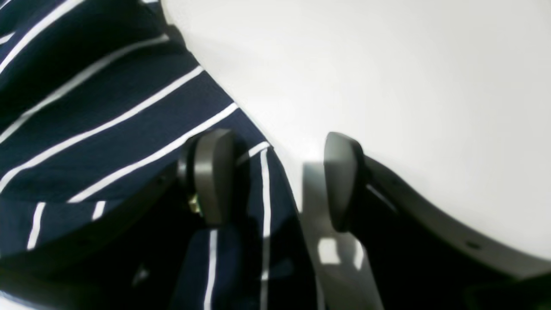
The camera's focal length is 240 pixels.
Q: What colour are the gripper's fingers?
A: The gripper's fingers are black.
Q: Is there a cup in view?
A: No, there's no cup.
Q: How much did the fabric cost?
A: I can't tell the fabric's price from the photo.
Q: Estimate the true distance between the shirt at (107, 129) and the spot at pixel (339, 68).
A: around 12.2 centimetres
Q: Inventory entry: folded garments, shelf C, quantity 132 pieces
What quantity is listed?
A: 132 pieces
